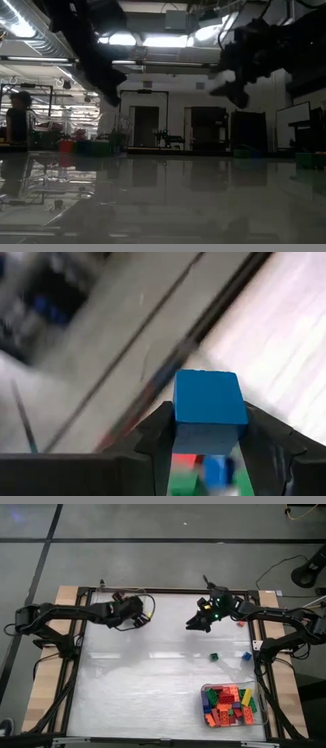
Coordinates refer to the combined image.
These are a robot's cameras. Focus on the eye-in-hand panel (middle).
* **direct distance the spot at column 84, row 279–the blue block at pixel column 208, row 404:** 2882 millimeters.
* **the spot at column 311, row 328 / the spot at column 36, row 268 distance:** 2647 millimeters.
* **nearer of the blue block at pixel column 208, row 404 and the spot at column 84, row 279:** The blue block at pixel column 208, row 404.
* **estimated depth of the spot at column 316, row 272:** 271 millimeters.
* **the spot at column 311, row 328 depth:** 246 millimeters.
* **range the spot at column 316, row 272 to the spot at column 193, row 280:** 1573 millimeters.
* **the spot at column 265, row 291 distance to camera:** 304 millimeters.
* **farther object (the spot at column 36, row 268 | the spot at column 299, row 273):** The spot at column 36, row 268.
